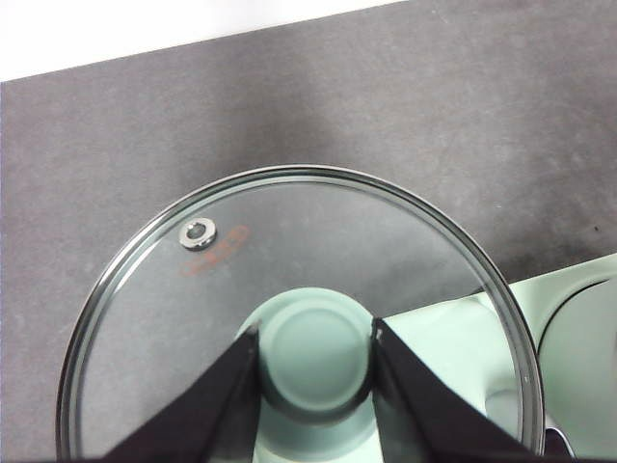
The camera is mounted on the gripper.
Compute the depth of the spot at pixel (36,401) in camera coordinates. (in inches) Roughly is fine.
13 in
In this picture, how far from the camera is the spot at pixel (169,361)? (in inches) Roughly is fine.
6 in
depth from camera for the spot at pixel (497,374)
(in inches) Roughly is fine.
9 in
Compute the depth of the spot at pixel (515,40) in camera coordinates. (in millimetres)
449 mm
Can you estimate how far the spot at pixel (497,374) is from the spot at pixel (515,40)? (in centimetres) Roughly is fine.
36 cm
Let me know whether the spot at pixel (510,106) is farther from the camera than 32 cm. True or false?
true
